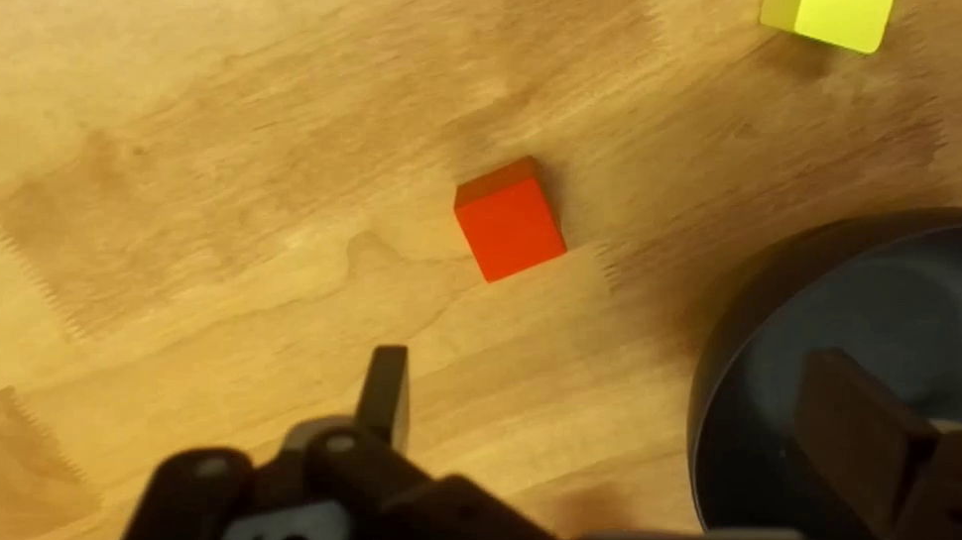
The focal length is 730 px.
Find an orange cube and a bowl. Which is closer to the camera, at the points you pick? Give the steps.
Orange cube: at (510, 229), depth ≈ 26.5 cm
Bowl: at (899, 302), depth ≈ 29.8 cm
Depths: 26.5 < 29.8
Closer: orange cube
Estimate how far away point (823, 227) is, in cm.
28.4
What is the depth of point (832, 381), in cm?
14.5
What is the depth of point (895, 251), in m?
0.284
